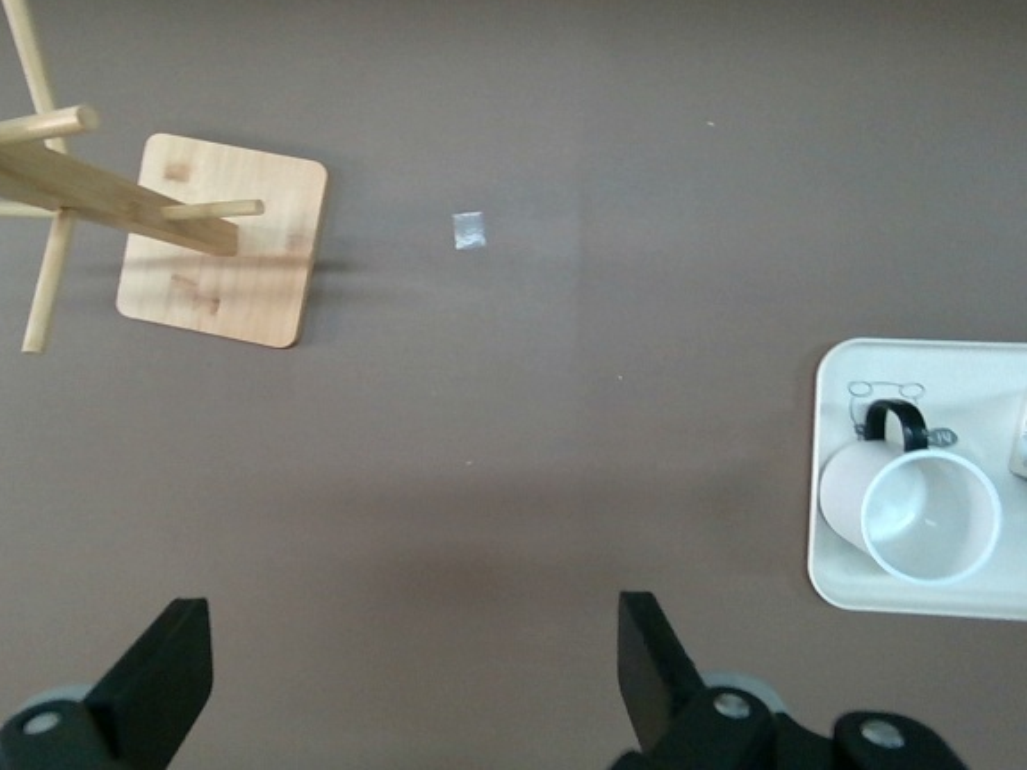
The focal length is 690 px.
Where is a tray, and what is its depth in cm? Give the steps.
Pixel: (965, 385)
Endpoints: (916, 612), (926, 341)
Span in the image = √((926 - 916)² + (612 - 341)²) = 271 px
Actual span ≈ 22.1 cm
Depth = focal length × actual span / span in the image = 690 × 22.1 / 271 = 56.3 cm
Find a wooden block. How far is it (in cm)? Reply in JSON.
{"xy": [245, 296], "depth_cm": 58.0}
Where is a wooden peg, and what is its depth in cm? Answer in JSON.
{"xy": [73, 120], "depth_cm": 25.4}
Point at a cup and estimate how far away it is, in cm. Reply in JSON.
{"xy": [917, 507], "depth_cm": 54.9}
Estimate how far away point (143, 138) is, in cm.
59.6
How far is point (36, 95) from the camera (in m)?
0.35
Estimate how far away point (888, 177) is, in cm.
55.5
